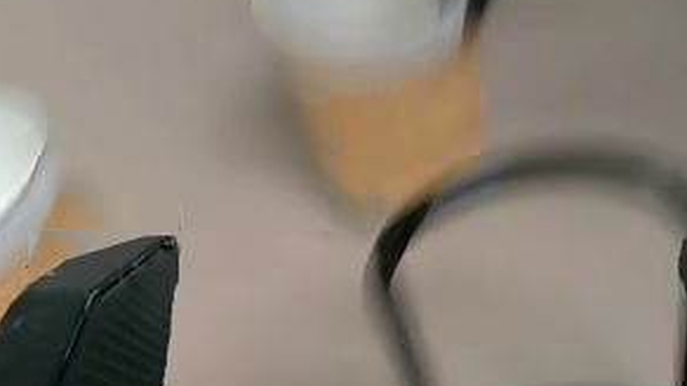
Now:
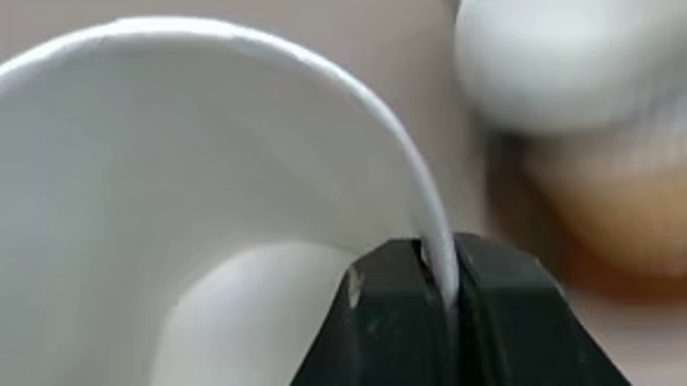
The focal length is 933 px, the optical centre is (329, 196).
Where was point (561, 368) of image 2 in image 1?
on the gripper
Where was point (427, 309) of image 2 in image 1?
on the gripper
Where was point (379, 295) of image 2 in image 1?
on the gripper
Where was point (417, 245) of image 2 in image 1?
on the gripper
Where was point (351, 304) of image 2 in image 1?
on the gripper
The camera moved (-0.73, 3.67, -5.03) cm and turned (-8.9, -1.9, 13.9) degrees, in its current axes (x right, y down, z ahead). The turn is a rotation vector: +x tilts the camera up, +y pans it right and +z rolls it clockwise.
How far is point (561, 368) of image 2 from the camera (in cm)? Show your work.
Same point in image 1: it moves with the camera, so can't triangulate
Estimated depth ≈ 6.8 cm
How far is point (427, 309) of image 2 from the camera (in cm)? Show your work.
Same point in image 1: it moves with the camera, so can't triangulate
Estimated depth ≈ 7.5 cm
